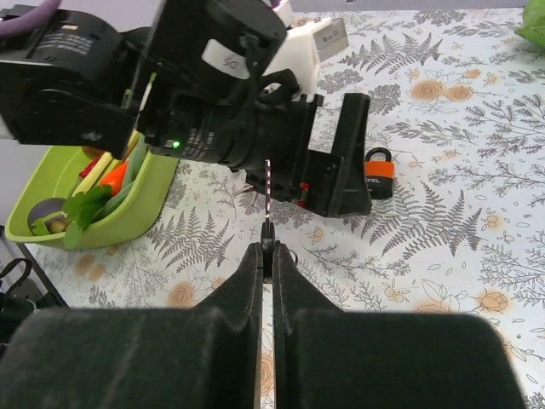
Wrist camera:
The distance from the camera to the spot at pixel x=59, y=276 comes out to 541mm.
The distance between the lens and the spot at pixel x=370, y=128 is 454mm.
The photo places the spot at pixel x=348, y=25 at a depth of 609mm.
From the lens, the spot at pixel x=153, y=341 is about 32mm away.
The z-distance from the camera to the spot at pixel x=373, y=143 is 437mm.
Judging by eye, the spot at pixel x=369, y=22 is 591mm from the camera.
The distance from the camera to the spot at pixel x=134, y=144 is 558mm.
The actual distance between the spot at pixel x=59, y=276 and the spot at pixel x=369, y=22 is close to 685mm.
